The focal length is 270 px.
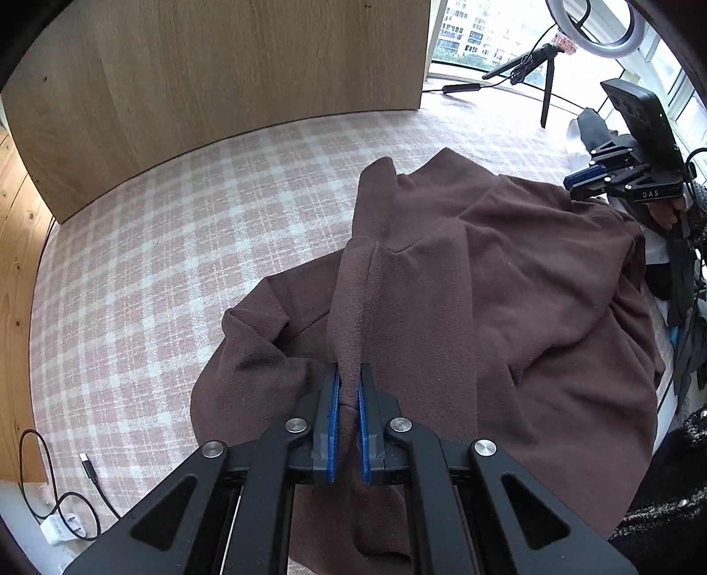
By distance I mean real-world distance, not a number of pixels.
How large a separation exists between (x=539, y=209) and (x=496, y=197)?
52 millimetres

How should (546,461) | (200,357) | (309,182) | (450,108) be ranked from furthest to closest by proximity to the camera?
(450,108)
(309,182)
(200,357)
(546,461)

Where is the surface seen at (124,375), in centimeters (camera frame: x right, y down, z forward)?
(-19.8, 6.8, 17.0)

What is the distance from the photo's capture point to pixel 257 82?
232 mm

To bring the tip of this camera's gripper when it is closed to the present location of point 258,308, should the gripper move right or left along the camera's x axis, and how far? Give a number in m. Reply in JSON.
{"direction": "left", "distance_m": 0.058}

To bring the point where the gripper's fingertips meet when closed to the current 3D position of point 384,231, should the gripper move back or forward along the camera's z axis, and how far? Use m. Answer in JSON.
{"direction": "forward", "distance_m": 0.060}

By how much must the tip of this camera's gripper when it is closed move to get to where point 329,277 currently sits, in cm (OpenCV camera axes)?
(-1.3, -4.8, 4.7)

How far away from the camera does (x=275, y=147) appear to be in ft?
0.89

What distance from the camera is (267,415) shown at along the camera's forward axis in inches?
4.82

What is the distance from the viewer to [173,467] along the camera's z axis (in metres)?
0.15

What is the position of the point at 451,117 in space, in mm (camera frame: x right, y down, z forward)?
(154, -275, 328)

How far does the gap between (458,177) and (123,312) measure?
35.1 cm

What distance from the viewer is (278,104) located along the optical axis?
0.880ft

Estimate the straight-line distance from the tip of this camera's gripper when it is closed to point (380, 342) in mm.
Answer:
24

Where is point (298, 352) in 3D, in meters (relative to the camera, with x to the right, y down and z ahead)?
(-0.031, 0.033, 0.159)

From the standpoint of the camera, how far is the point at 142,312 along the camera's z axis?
0.19 metres

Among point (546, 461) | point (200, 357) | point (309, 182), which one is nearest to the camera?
point (546, 461)

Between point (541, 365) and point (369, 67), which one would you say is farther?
point (369, 67)

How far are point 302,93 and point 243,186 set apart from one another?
0.15m

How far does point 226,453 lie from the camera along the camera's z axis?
0.06 meters

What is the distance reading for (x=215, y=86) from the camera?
21.4 cm

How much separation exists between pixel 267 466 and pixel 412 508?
37mm

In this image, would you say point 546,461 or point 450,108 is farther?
point 450,108

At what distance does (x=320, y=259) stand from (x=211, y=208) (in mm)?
142

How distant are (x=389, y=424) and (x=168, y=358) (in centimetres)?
19.3

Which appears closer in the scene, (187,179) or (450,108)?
(187,179)

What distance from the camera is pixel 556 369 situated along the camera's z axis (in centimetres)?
15.3
